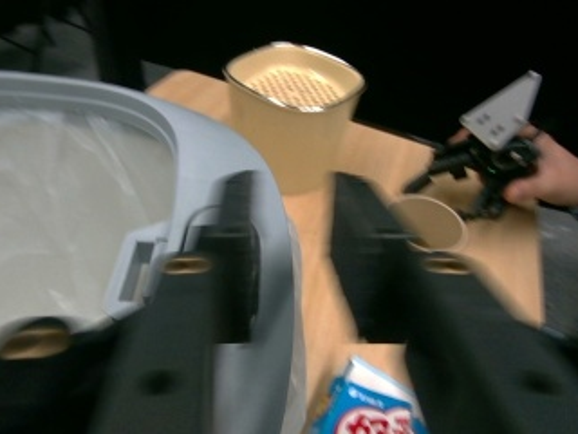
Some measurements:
Q: How far does the camera sit from pixel column 544, row 270? Tell me briefly.
A: Approximately 138.6 cm.
Q: Which is the more faraway one, pixel column 380, row 150 or the snack box at pixel column 365, row 407? Answer in a sentence.
A: Pixel column 380, row 150 lies farther out.
Q: What's the z-distance of pixel column 6, row 217 from the camera? Tell me briefly.
A: Estimated at 19.3 cm.
Q: What's the z-distance of pixel column 27, row 158 from the camera? Tell me briefly.
A: Depth: 17.4 cm.
Q: Can you tell how far pixel column 447, row 337 is from the camera? Tell me briefly.
A: About 6.2 cm from the camera.
Q: From this vantage point, how far off is pixel column 418, row 179? Answer in a sentence.
A: It's 49.8 cm away.
